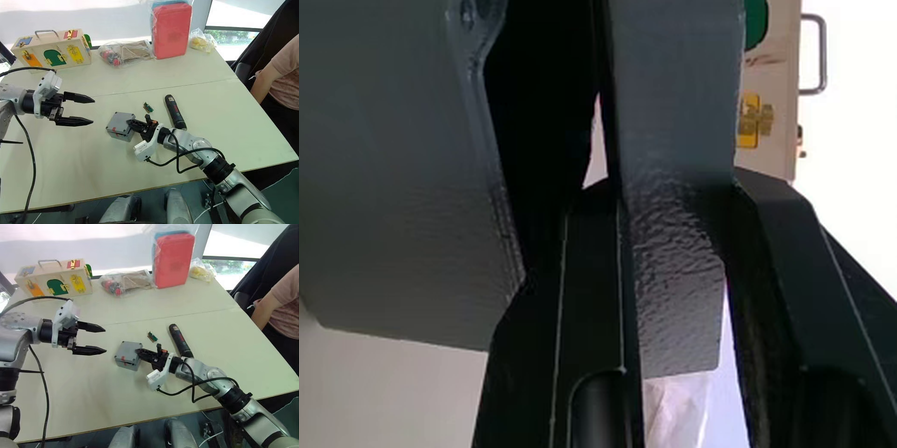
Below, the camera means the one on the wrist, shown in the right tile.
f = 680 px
1. Depth reading at the box near <360, 90>? In centimetres, please. Roughly is fine. Format: JSON
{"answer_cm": 8}
2. I'd like to know the distance between the lid near <667, 53> and the box near <360, 90>. In centimetres, please. Roughly is fine. Format: JSON
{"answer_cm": 4}
3. What's the z-distance of the surface at <662, 64> from the camera? In centimetres, please. Roughly is fine. Format: JSON
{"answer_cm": 8}
4. depth from camera for the lid near <667, 53>
In centimetres, please. Roughly is fine. Format: JSON
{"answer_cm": 8}
